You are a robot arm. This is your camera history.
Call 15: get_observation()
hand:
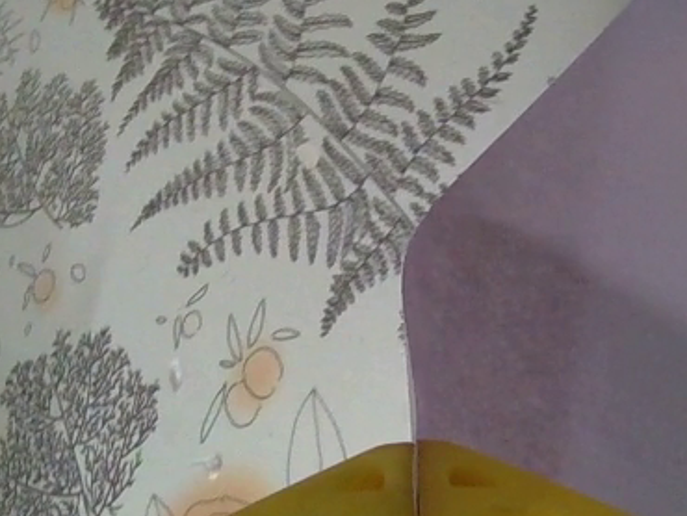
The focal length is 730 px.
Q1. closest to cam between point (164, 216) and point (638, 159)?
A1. Point (638, 159).

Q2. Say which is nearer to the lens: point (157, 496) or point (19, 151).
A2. Point (157, 496).

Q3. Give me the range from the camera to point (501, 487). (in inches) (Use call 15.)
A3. 3.1 inches.

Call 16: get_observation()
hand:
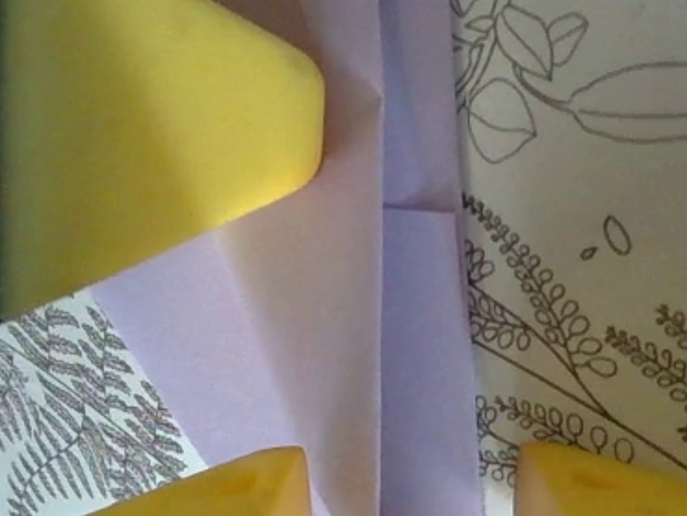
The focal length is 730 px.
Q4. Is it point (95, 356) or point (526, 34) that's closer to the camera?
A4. Point (526, 34).

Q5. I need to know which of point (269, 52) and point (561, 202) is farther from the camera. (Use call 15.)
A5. Point (269, 52).

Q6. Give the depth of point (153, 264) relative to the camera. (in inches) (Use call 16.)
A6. 5.1 inches.

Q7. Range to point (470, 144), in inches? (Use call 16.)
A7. 3.4 inches.

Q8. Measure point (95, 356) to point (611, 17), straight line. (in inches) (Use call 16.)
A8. 4.6 inches.

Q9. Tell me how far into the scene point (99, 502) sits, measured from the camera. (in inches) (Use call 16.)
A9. 6.3 inches.

